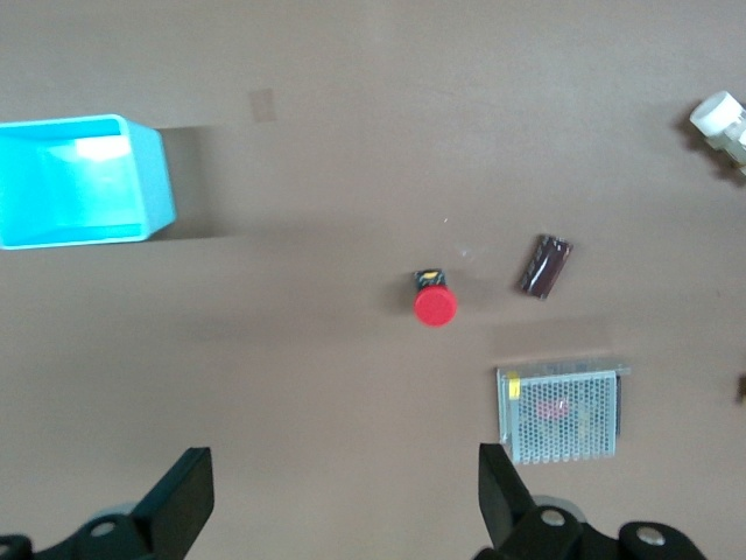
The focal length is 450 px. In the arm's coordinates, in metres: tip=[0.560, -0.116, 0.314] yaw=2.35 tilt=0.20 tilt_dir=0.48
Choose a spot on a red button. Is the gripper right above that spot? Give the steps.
Red button: at (436, 303)
Spot straight below the gripper: (384, 259)
Error right in the picture ≈ 0.050 m
Error up in the picture ≈ -0.025 m
Picture right, in the arm's axes = (cos(yaw), sin(yaw)) = (cos(2.35), sin(2.35)) = (-0.703, 0.711)
Picture up, in the arm's axes = (-sin(yaw), cos(yaw)) = (-0.711, -0.703)
Move = error right × picture right + error up × picture up = 0.050 × (-0.703, 0.711) + (-0.025) × (-0.711, -0.703) = (-0.017, 0.053) m
Target = tip + move = (0.560, -0.116) + (-0.017, 0.053) = (0.543, -0.063) m
Length of the move = √((-0.017)² + 0.053²) = 0.056 m
Lined up (within 0.02 m)? 0.056 ≥ 0.02, so no
